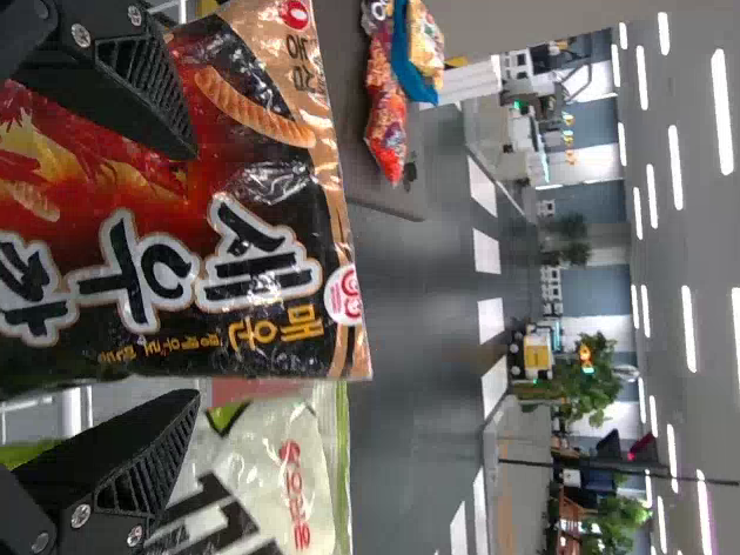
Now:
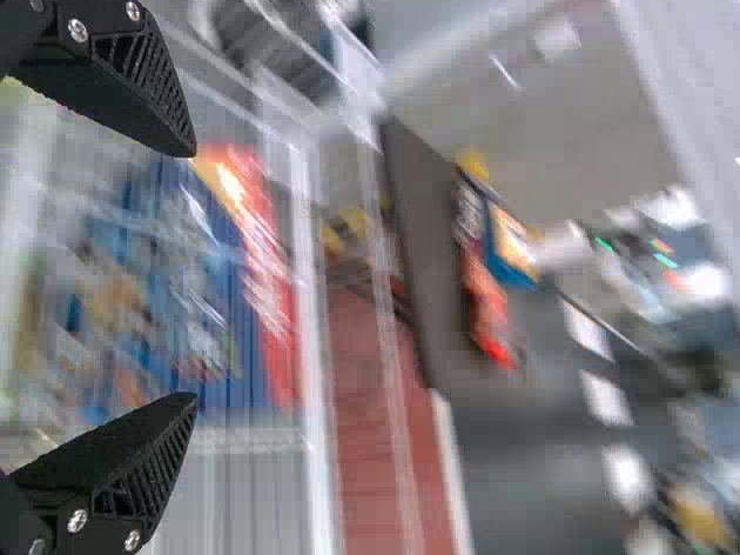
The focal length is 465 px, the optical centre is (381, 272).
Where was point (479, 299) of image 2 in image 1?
[377, 95]
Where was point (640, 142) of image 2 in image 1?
out of view
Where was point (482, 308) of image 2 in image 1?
[378, 106]
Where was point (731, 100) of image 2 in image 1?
out of view
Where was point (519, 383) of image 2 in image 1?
[408, 203]
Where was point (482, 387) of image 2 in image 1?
[366, 193]
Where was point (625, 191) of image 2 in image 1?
[554, 18]
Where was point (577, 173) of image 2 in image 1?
out of view
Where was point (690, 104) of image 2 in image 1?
out of view
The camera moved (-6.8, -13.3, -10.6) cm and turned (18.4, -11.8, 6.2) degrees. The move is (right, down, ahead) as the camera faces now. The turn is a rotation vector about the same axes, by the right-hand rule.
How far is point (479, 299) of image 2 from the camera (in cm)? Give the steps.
Same point in image 1: (377, 95)
Lens distortion: small
Without the rotation = (377, 95) rotated by (-18.4, 11.8, -6.2) degrees = (461, 247)
Parallax in y = 247 - 299 = -52 px
Pixels from centre = 247 - 272 = -25 px
Depth = (focal length * move down - pixels from centre * move ahead) / parallax = (465 * (-13.3) - (-25) * (-10.6)) / (-52) = (-6184.5 - 265) / (-52) = -6449.5 / (-52) = 124.0 cm
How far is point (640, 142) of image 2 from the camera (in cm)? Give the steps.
Same point in image 1: out of view, so can't triangulate
Estimated depth: about 160.0 cm
